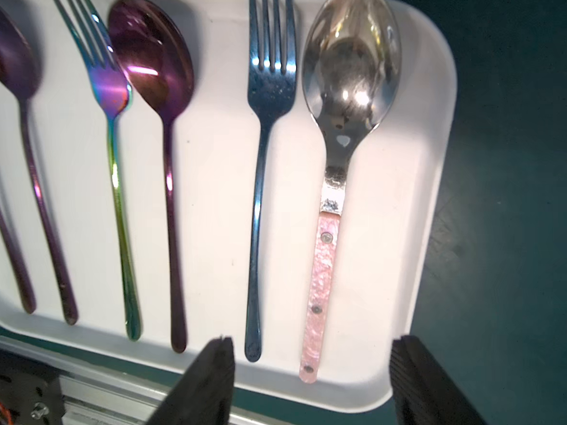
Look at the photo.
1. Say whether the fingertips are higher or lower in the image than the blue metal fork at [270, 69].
lower
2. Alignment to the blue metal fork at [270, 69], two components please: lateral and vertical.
2.2 cm to the left and 6.6 cm up
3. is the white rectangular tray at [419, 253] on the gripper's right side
yes
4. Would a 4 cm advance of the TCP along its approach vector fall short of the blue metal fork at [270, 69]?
yes
